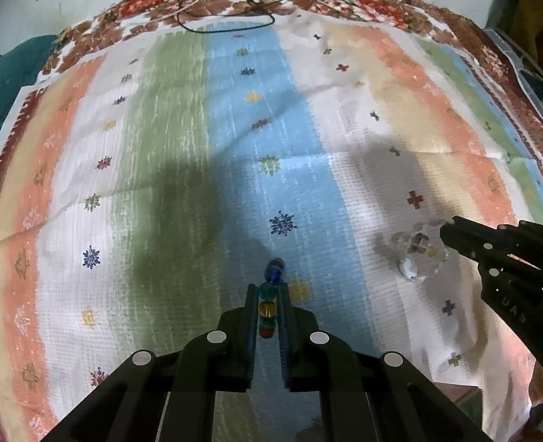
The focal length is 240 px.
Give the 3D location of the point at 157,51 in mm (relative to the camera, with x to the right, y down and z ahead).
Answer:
(-200, -307, 317)

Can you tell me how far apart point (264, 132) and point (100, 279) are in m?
0.216

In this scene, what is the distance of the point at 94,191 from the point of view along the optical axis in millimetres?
208

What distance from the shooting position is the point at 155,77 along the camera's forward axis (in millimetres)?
283

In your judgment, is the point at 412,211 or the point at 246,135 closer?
the point at 412,211

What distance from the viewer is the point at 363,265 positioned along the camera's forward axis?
192mm

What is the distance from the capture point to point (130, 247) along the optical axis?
0.188 meters

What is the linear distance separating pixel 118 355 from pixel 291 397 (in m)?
0.145

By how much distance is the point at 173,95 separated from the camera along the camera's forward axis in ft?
0.873

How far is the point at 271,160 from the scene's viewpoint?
0.742ft

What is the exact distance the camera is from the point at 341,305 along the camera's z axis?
0.181 meters

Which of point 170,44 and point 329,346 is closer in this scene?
point 329,346

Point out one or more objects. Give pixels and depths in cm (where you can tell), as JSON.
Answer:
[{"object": "coloured bead bracelet", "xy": [269, 300]}, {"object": "striped cloth", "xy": [169, 139], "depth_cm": 23.7}]

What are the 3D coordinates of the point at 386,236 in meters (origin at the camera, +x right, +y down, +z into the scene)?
(0.106, 0.013, 0.202)

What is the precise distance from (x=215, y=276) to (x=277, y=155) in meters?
0.127

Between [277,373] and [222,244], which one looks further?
[222,244]

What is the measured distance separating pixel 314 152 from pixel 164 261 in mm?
175

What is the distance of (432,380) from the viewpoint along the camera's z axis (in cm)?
15.0
